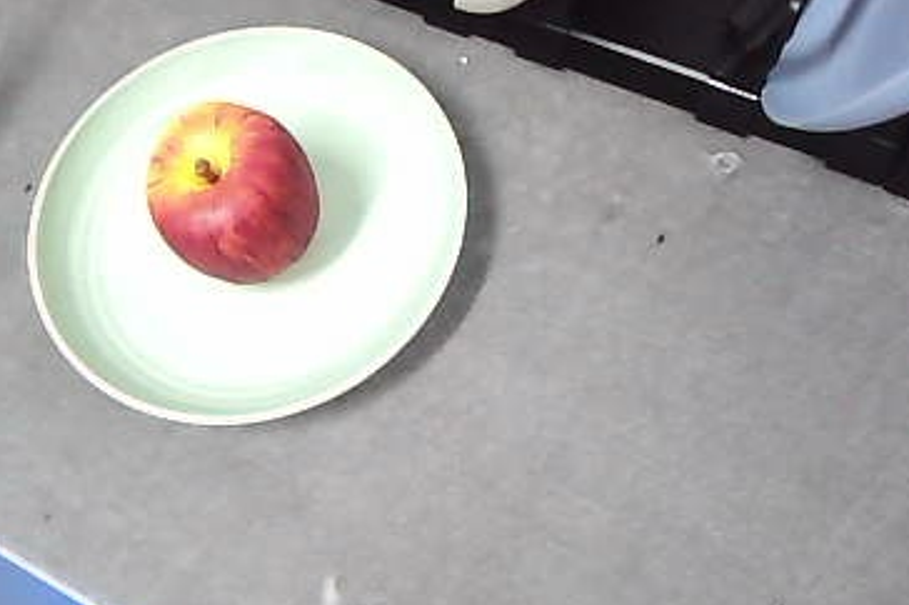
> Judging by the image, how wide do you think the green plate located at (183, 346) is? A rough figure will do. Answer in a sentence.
I'd estimate 8 inches.
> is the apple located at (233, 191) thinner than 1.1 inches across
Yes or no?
no
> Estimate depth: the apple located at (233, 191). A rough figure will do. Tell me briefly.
18 inches, roughly.
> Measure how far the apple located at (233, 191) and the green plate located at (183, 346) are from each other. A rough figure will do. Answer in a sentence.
I'd say 3 inches.
